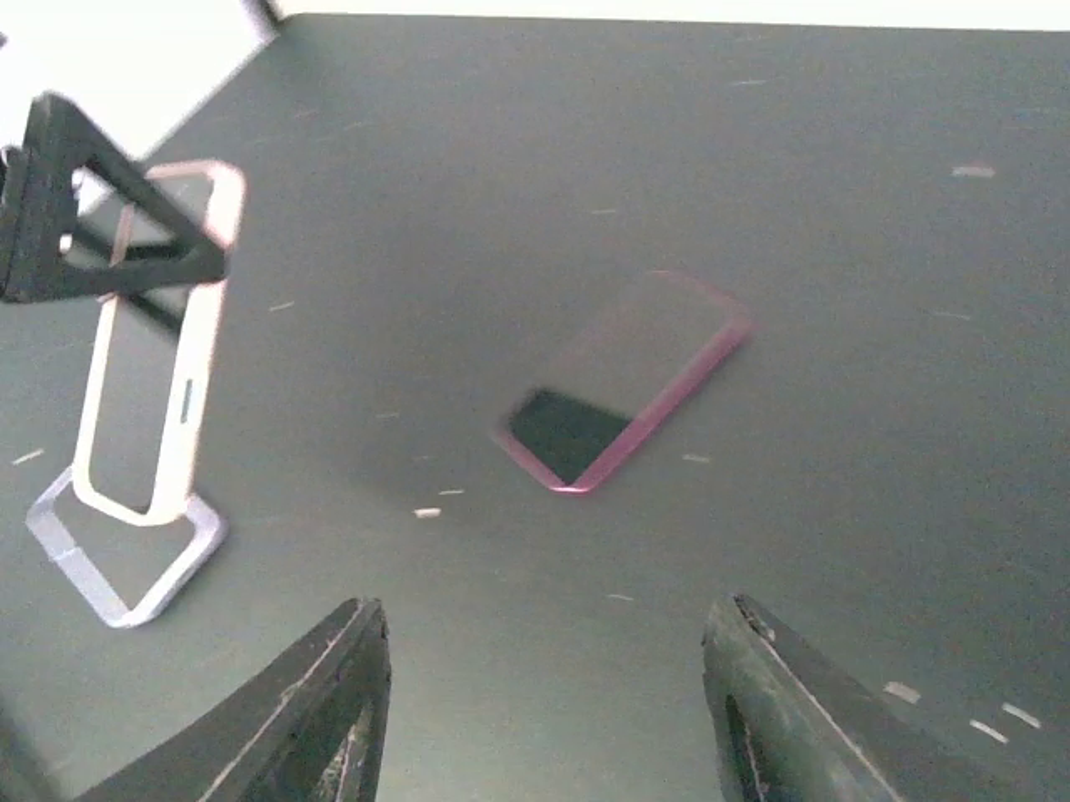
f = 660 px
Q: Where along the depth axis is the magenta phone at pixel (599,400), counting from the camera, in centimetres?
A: 37.8
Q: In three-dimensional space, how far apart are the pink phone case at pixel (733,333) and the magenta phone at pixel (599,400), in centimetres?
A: 8.8
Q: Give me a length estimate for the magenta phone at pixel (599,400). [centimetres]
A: 15.9
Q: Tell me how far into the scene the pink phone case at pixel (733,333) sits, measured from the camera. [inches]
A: 15.0
